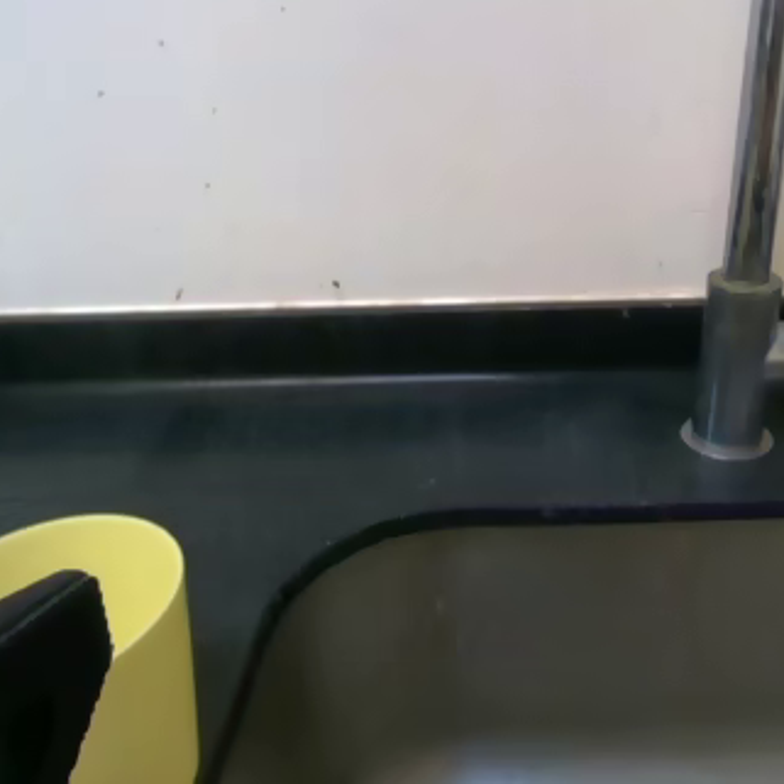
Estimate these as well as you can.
If someone pokes the right side of the tap from the camera's perspective, does it slide closer or farther with respect to the yellow cup?

closer

If the yellow cup were pushed to the right in the image, would it end up nearer the photo's centre?

yes

Going from the top of the image toward the bottom, which do you get to later: the tap or the yellow cup?

the yellow cup

To get the tap farther from the gripper, should someone slide it left or right in the camera image?

right

For someone facing the lens head-on, which arm, left or right, would have to reach across their body to touch the basin at pixel 646,650?

right

If detections are sorted by top-left-origin y in descending order, which comes first, the tap or the yellow cup?

the yellow cup

